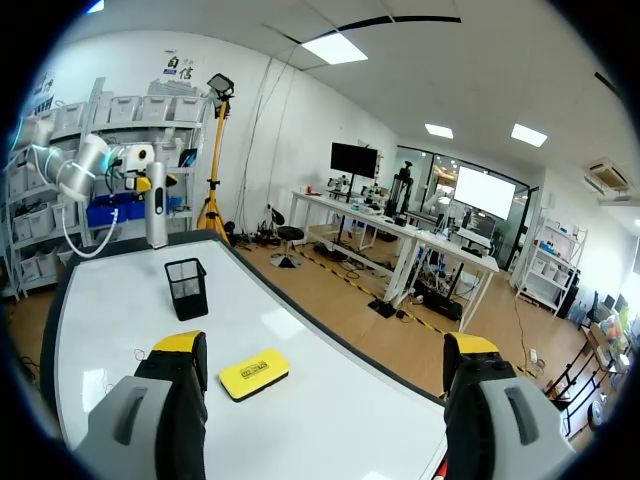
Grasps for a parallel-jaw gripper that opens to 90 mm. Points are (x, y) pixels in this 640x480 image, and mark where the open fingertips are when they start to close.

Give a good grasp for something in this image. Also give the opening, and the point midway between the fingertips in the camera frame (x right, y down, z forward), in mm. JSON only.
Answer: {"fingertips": [[165, 284], [205, 278]], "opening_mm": 90, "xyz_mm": [-279, 73, 350]}

